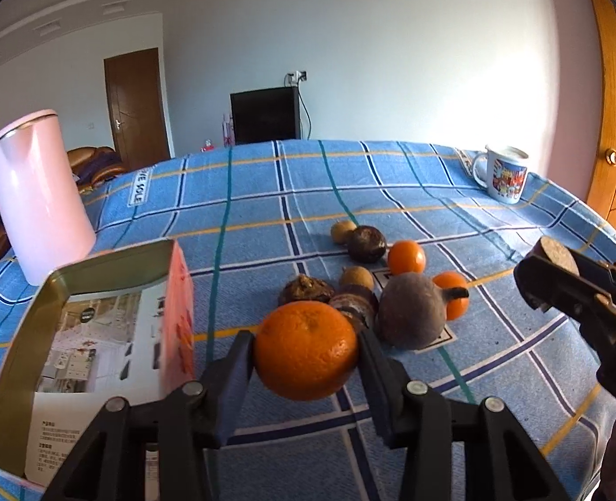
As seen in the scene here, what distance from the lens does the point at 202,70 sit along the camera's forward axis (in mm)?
2346

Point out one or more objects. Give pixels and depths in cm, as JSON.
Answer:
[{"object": "pink tin box", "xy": [179, 301], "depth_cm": 16.4}]

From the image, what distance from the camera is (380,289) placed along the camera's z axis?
0.218 m

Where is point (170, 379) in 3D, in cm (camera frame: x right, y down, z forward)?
(-6.6, 6.0, 10.6)

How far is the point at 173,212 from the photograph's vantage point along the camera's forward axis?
1.158ft

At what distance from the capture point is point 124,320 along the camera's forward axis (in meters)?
0.183

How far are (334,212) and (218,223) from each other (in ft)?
0.478

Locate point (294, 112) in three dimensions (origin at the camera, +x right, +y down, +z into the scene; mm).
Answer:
(-79, -840, 1494)

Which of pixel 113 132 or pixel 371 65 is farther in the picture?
pixel 113 132

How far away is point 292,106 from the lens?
58.31 inches

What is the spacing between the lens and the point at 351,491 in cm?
9.0

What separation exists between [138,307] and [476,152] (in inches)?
26.39

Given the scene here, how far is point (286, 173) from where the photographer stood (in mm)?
406

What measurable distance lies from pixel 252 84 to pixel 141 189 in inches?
78.50

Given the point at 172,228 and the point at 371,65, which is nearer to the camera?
the point at 172,228

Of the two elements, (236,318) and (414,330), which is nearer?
(414,330)

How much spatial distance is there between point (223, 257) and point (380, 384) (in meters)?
0.212

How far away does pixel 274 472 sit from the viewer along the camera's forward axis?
10.0 cm
